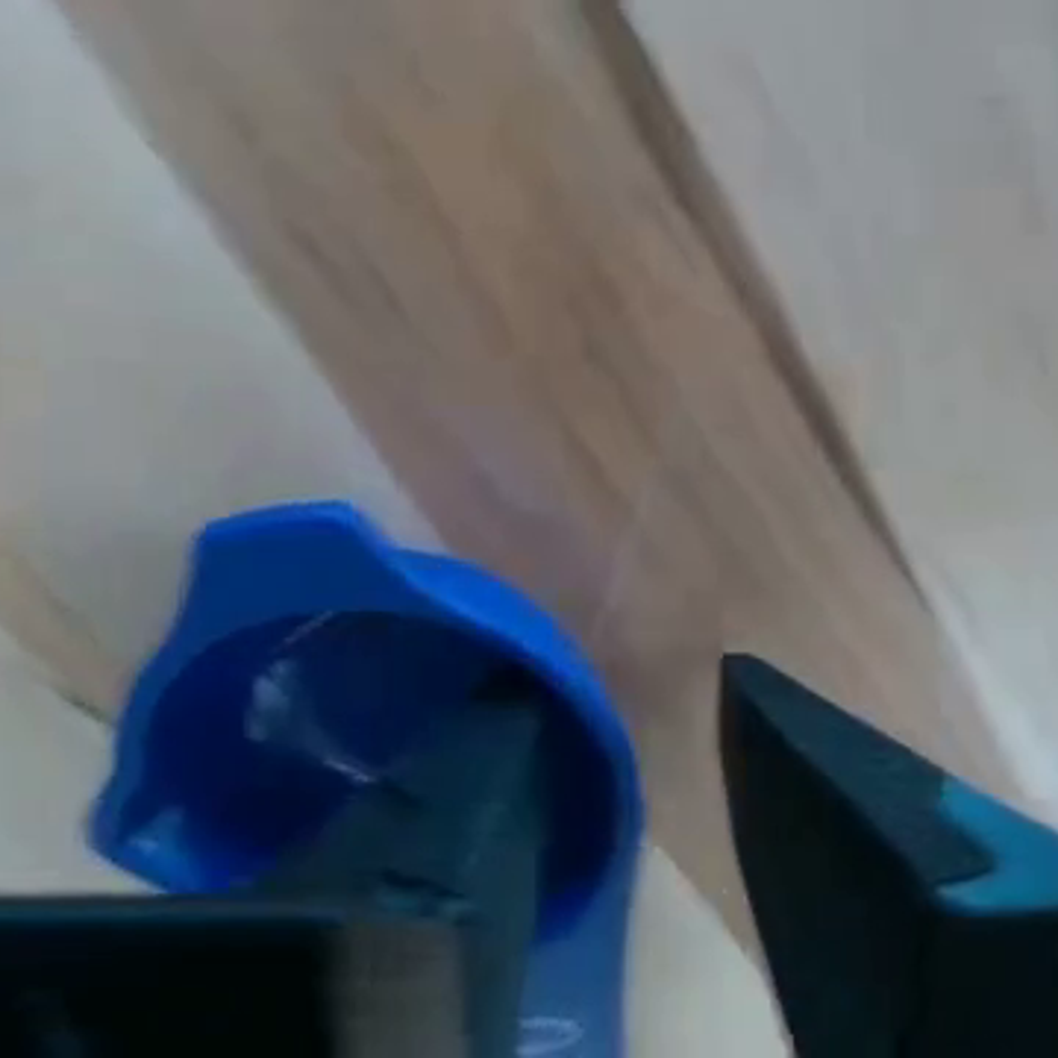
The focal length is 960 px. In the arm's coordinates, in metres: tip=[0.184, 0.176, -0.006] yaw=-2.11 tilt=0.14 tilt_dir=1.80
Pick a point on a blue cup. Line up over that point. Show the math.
Blue cup: at (330, 692)
Spot straight below the gripper: (645, 693)
Offset right in the picture ~ -0.034 m
Offset up in the picture ~ 0.003 m
Picture right, in the arm's axes = (cos(yaw), sin(yaw)) = (cos(-2.11), sin(-2.11)) = (-0.513, -0.858)
Picture up, in the arm's axes = (-sin(yaw), cos(yaw)) = (0.858, -0.513)
Move = offset right * picture right + offset up * picture up = -0.034 * (-0.513, -0.858) + 0.003 * (0.858, -0.513) = (0.020, 0.028) m
Target = tip + move = (0.184, 0.176) + (0.020, 0.028) = (0.204, 0.204) m
Length of the move = sqrt(0.020**2 + 0.028**2) = 0.034 m
Lined up before the move (within 0.02 m)? 0.034 >= 0.02, so no
